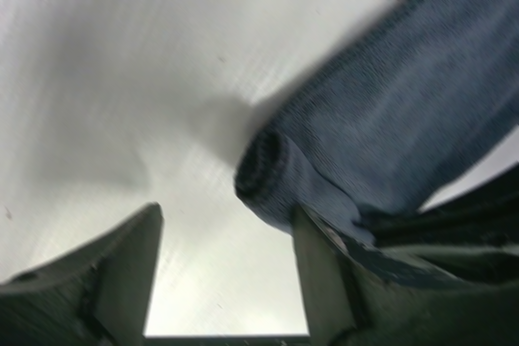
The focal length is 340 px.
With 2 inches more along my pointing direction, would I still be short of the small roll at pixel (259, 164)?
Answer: no
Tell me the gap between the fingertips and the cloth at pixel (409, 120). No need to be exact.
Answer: 5 inches
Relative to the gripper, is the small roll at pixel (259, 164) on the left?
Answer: no
